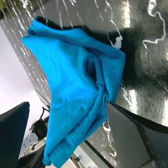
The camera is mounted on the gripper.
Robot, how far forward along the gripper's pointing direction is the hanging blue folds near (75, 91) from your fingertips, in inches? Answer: Roughly 1.1 inches.
